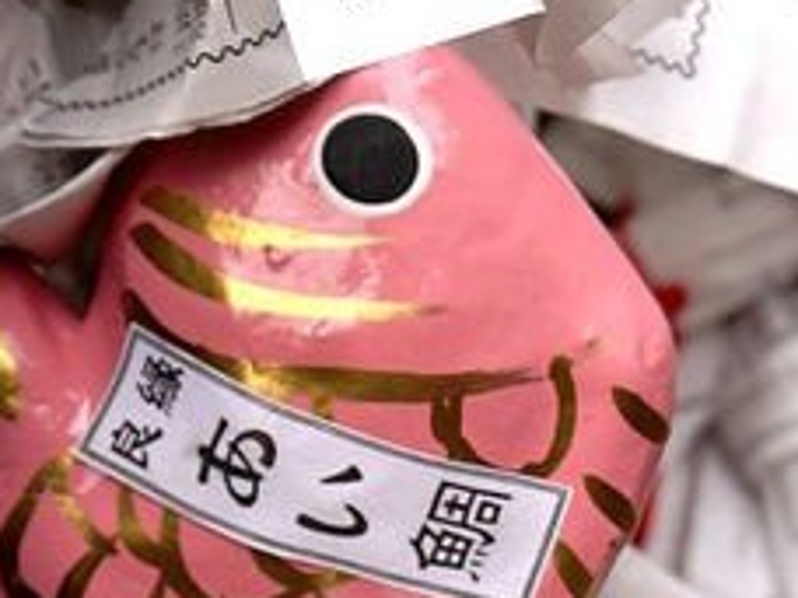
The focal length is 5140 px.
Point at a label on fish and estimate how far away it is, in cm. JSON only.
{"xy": [316, 484], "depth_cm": 42.7}
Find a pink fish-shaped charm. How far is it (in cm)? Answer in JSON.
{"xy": [292, 424], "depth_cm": 42.4}
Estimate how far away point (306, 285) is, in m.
0.422
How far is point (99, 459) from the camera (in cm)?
42.9
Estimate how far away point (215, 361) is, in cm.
42.4
